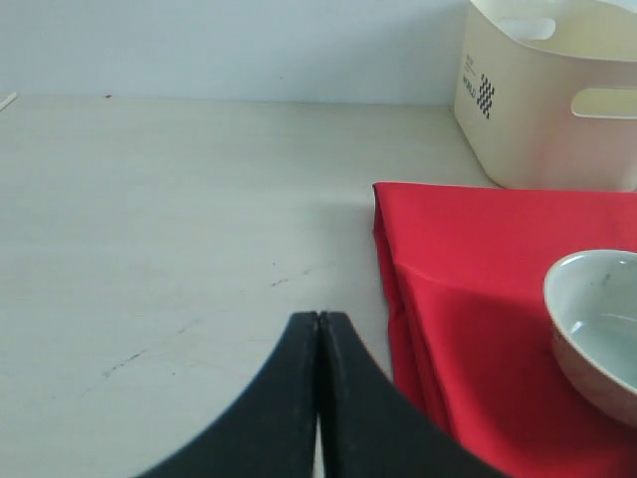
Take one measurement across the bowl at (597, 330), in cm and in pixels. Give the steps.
True size ≈ 8.9 cm
Edge pixels: (590, 250), (590, 401)
Apparent size = 401 - 250 = 151 px
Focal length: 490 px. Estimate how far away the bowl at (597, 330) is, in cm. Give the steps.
Depth = focal length · true size / apparent size = 490 · 8.9 / 151 = 28.9 cm
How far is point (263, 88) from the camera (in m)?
0.631
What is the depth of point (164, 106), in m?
0.619
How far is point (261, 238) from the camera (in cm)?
40.7
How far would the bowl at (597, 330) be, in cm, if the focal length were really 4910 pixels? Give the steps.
Depth = focal length · true size / apparent size = 4910 · 8.9 / 151 = 289.4 cm
